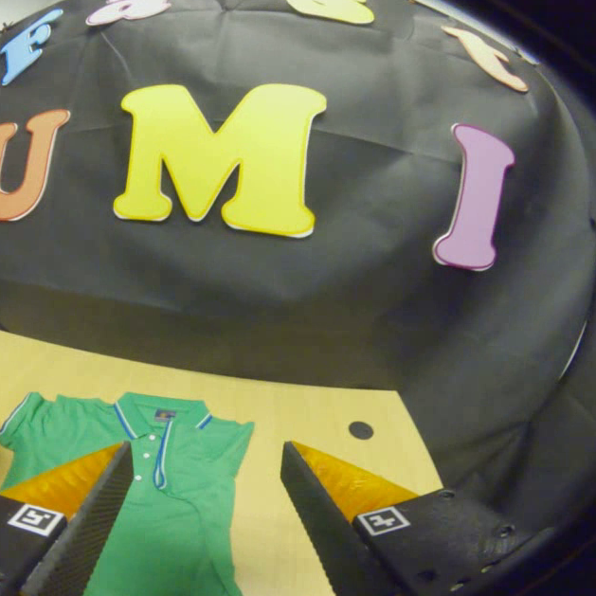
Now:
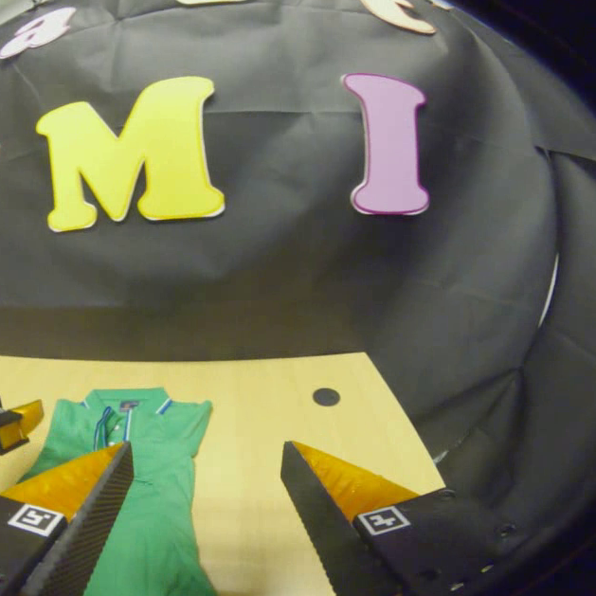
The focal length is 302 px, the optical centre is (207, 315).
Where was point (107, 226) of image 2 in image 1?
[181, 224]
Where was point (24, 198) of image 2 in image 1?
[89, 175]
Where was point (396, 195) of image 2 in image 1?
[470, 250]
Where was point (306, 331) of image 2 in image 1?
[352, 363]
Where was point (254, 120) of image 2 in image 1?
[357, 148]
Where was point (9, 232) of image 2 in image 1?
[63, 208]
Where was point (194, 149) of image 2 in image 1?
[295, 163]
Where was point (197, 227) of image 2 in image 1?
[279, 245]
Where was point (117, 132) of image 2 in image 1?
[214, 126]
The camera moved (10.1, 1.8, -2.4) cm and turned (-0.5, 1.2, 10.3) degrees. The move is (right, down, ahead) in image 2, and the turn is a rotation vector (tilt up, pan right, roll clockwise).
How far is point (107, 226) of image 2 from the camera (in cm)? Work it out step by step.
Match in image 1: (181, 224)
Lens distortion: too large to triangulate
Depth by eye ~ 51.4 cm
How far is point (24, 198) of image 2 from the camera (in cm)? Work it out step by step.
Match in image 1: (89, 175)
Lens distortion: too large to triangulate
Depth by eye ~ 49.9 cm
